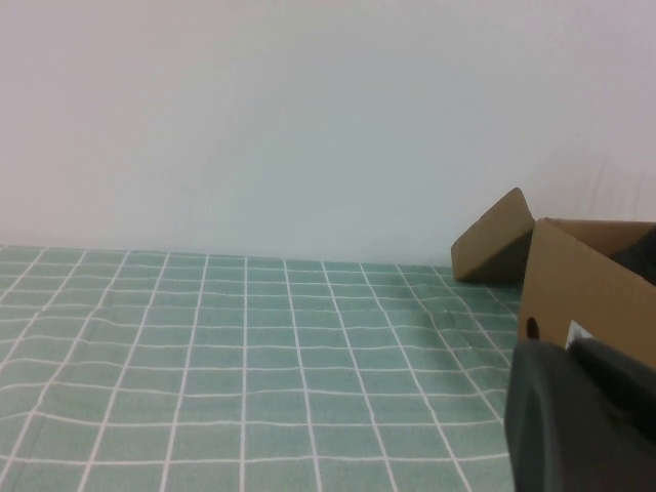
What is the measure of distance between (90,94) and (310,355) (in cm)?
36.6

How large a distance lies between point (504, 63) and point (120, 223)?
46.0cm

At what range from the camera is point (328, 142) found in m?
0.687

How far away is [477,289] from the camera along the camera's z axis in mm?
681

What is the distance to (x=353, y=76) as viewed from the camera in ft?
2.163

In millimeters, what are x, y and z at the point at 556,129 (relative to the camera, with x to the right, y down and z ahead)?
(258, -139, 695)

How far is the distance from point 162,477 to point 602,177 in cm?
58.5

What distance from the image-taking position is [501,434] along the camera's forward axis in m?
0.439

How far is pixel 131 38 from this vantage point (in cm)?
63.3

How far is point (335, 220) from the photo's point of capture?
0.724 metres

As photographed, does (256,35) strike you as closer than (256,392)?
No

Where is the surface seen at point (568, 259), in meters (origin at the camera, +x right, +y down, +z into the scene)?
(0.178, 0.004, 0.455)

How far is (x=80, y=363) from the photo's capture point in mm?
493

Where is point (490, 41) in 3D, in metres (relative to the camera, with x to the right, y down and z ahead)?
(0.174, -0.223, 0.653)

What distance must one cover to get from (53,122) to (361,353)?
16.18 inches

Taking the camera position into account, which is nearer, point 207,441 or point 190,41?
point 207,441

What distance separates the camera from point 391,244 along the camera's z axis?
74.0cm

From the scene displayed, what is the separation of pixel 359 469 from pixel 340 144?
0.391 metres

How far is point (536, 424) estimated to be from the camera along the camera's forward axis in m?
0.095

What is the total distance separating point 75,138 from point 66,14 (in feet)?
0.411
